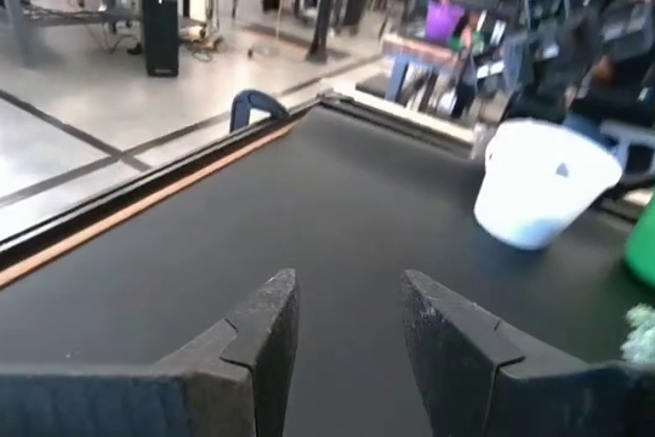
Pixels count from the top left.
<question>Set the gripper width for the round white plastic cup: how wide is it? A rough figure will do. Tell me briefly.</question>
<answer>Something like 18 cm.</answer>
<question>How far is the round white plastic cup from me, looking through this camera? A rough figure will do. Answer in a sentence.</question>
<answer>I'd estimate 46 cm.</answer>
